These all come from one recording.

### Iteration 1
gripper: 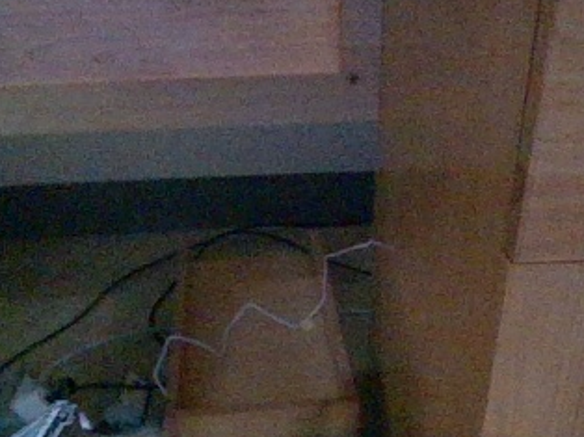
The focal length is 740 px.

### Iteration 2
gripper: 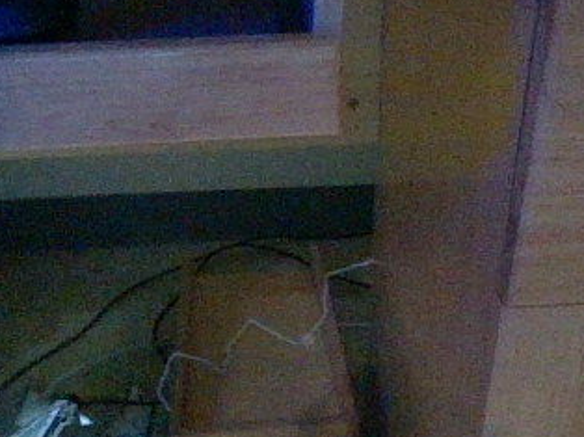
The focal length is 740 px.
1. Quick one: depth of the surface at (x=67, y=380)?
Close to 125.5 cm.
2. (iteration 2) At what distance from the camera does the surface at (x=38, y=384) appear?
About 124.8 cm from the camera.
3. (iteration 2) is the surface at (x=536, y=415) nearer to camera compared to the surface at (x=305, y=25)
No.
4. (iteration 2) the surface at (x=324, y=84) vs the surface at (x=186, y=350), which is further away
the surface at (x=186, y=350)
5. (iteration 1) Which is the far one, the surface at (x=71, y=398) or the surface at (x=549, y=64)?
The surface at (x=71, y=398), it's more distant.
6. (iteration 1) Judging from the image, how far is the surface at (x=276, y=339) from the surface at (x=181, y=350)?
I'd say 14.6 cm.
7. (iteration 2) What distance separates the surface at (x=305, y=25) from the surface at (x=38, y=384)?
105.3 cm or so.
